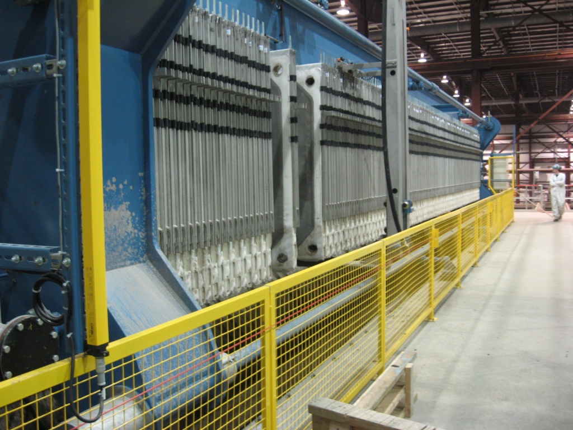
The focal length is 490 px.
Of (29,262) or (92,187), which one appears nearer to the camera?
(92,187)

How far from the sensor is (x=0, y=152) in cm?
211

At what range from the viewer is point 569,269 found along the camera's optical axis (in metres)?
7.59

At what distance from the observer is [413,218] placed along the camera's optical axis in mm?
7148

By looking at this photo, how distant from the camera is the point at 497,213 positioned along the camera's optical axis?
426 inches

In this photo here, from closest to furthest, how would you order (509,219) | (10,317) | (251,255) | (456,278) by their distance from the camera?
(10,317) < (251,255) < (456,278) < (509,219)

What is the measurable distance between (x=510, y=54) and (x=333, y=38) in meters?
11.2

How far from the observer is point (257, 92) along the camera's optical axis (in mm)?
3369

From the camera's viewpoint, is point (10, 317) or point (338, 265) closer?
point (10, 317)

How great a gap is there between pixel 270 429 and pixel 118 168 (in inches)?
55.1

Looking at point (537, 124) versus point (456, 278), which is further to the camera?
point (537, 124)

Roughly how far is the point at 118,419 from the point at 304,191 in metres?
2.67

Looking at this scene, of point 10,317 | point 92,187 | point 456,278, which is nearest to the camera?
point 92,187

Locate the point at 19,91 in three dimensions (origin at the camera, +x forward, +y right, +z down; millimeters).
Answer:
(1999, -1091, -504)

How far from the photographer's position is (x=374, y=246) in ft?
10.8

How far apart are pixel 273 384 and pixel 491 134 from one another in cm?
1253

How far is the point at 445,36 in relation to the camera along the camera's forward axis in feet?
52.0

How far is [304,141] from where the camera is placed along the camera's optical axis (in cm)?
418

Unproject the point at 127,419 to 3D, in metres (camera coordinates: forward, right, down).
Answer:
(1.80, -0.59, 0.75)

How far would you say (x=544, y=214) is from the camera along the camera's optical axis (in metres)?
16.9

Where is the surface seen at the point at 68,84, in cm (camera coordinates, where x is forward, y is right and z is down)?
(145, -64, -38)

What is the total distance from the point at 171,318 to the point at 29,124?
3.47 ft

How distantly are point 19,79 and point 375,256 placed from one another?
7.91 feet
